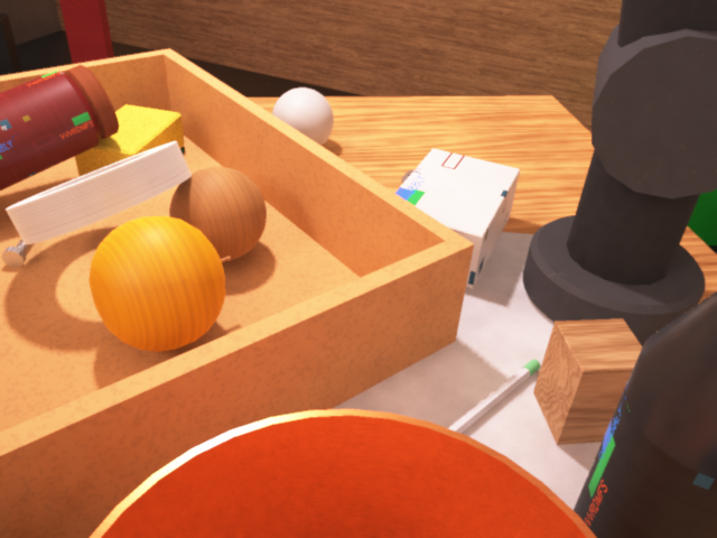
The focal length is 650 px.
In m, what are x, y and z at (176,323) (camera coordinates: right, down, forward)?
(-0.099, 0.030, 0.351)

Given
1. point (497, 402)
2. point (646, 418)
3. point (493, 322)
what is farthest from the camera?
point (493, 322)

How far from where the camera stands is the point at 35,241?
0.39 meters

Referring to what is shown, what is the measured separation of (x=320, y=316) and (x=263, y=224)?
15.4cm

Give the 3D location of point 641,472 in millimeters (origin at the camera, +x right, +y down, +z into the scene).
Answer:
(100, 72, 230)

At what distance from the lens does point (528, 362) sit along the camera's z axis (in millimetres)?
395

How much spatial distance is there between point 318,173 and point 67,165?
10.06 inches

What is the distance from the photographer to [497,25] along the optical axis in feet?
8.10

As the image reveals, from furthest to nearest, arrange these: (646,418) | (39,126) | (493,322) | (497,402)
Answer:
(39,126) > (493,322) > (497,402) > (646,418)

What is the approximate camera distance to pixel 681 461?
0.21m

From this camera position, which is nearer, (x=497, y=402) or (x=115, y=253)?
(x=115, y=253)

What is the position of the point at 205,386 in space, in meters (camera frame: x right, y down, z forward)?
(-0.068, 0.052, 0.290)

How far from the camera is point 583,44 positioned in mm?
2380

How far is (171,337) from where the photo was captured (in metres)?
0.36

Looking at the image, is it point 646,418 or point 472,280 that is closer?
point 646,418

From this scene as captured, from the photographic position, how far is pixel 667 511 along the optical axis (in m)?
0.23

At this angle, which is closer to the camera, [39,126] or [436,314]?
[436,314]

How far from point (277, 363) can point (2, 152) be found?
28.1cm

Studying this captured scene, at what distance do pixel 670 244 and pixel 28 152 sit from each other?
43.9 cm

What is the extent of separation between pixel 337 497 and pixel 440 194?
0.880 feet

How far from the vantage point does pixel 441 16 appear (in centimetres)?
253.6

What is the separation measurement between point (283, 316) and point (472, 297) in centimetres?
18.3

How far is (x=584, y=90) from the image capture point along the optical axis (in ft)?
8.08
